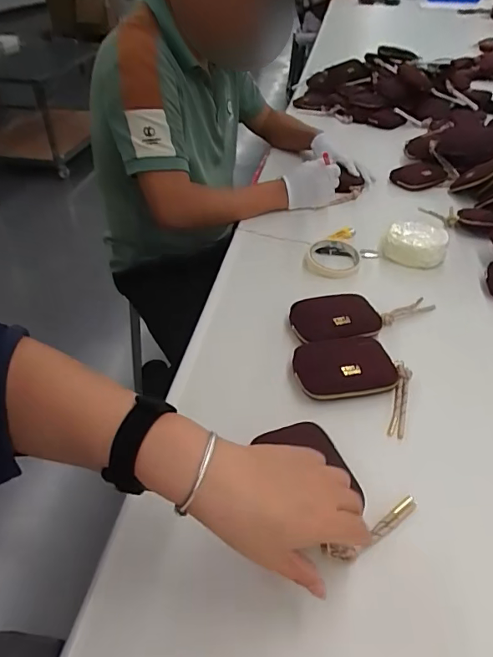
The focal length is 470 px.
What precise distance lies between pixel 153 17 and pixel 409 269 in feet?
2.118

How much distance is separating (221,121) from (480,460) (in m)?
0.852

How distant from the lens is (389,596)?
406 mm

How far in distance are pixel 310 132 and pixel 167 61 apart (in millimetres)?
427

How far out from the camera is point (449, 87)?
143.0 centimetres

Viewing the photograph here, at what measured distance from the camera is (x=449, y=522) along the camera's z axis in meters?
0.450

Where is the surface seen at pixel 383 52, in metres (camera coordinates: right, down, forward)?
(0.450, -0.904, 1.526)

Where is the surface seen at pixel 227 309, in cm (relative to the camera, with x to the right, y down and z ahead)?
(-3.1, -3.1, 76.7)

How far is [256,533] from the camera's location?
0.307 metres

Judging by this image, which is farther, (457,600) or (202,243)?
(202,243)

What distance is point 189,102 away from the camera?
2.922ft

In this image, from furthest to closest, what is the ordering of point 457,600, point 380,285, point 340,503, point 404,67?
point 404,67 → point 380,285 → point 457,600 → point 340,503

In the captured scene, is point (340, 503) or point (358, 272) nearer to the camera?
point (340, 503)

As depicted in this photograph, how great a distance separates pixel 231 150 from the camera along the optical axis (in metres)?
1.097

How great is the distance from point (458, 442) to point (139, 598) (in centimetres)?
36.5

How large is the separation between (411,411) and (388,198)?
619mm

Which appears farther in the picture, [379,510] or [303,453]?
[379,510]

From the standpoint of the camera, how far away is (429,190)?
1.021 m

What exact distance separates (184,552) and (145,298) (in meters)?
0.745

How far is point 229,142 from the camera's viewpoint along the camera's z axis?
108.5 centimetres

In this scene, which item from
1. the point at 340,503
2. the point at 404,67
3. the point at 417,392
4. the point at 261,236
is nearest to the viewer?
the point at 340,503

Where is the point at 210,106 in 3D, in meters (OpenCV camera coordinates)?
(-0.074, -0.460, 0.966)

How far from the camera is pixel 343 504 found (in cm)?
34.7
